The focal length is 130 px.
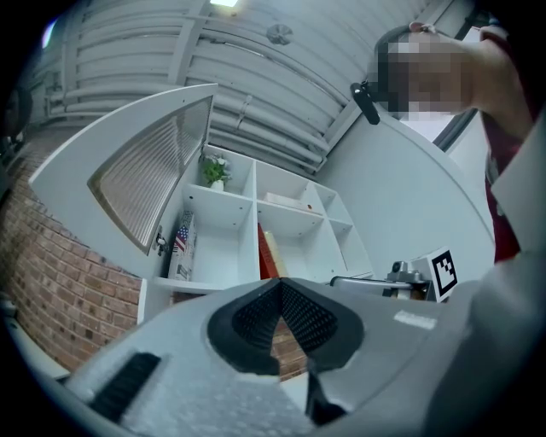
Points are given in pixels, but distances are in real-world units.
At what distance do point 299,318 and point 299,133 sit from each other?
1.38 meters

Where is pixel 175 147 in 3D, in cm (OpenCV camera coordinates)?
(-25.4, -17.9, 25.7)

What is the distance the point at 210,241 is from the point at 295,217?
1.398ft

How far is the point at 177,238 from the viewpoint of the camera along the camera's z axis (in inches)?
13.96

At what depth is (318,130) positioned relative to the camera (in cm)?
144.7

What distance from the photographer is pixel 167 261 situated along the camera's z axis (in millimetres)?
327

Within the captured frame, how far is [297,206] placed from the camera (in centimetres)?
61.5

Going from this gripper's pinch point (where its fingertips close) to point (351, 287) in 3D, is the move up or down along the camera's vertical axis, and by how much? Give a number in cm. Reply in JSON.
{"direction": "down", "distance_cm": 3.8}

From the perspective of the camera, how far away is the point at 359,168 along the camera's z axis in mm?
1155

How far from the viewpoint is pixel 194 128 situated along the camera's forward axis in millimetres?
336

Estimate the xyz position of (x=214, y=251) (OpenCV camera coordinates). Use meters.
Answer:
(-0.274, 0.156, 0.544)

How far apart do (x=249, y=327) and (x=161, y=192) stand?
33.5 cm

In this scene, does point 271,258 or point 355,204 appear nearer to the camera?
point 271,258

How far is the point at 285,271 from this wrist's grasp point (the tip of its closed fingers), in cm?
40.2

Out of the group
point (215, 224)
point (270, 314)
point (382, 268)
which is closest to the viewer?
point (270, 314)

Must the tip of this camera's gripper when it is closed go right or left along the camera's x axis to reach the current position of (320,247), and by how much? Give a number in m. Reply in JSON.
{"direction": "right", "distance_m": 0.239}

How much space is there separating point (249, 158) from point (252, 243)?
1.618 ft

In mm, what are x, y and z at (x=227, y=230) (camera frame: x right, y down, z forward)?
(-240, 69, 627)

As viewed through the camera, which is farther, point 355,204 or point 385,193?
point 355,204

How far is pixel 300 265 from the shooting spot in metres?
0.71

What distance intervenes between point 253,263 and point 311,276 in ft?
1.49

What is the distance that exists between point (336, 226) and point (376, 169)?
2.594 ft

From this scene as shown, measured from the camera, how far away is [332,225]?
0.75 metres

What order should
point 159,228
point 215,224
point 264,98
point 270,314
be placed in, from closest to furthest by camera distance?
point 270,314 → point 159,228 → point 215,224 → point 264,98

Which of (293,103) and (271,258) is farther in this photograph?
(293,103)

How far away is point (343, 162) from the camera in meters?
1.35

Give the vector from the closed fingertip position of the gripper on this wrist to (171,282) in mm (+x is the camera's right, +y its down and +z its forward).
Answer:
(-246, 98, 119)
